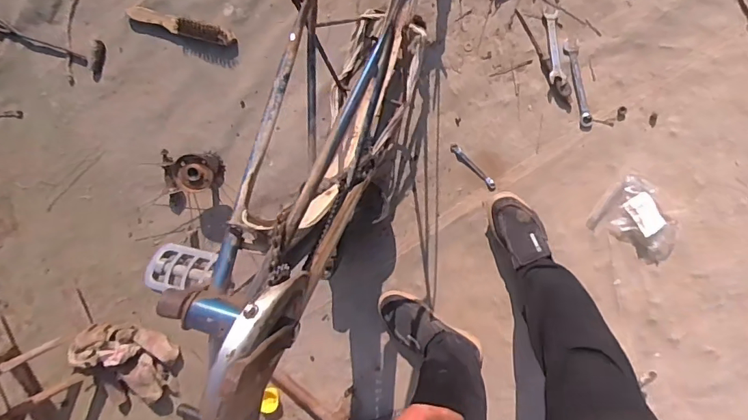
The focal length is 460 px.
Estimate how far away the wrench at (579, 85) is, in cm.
103.4
